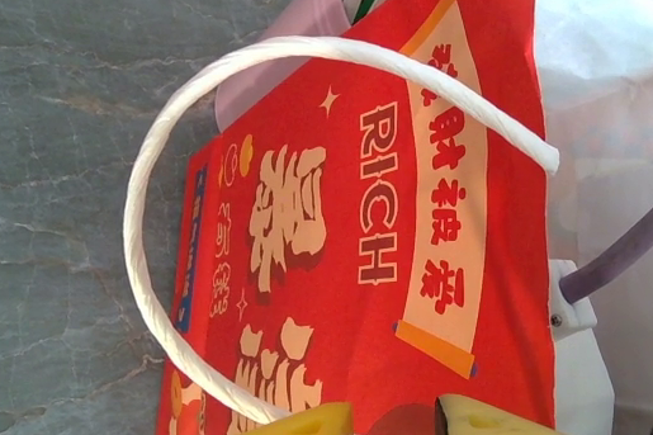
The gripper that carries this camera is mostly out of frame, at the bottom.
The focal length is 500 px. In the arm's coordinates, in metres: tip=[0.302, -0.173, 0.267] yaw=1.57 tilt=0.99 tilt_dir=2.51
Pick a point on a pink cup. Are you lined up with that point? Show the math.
Pink cup: at (316, 14)
Spot straight below the gripper: (93, 400)
Error right in the picture ≈ 0.047 m
Error up in the picture ≈ 0.193 m
Picture right, in the arm's axes = (cos(yaw), sin(yaw)) = (cos(1.57), sin(1.57)) = (0.001, 1.000)
Picture up, in the arm's axes = (-sin(yaw), cos(yaw)) = (-1.000, 0.001)
Move = error right × picture right + error up × picture up = 0.047 × (0.001, 1.000) + 0.193 × (-1.000, 0.001) = (-0.193, 0.047) m
New position = tip + move = (0.302, -0.173) + (-0.193, 0.047) = (0.109, -0.126) m
Distance to move = √((-0.193)² + 0.047²) = 0.199 m
Lined up (within 0.02 m)? 0.199 ≥ 0.02, so no
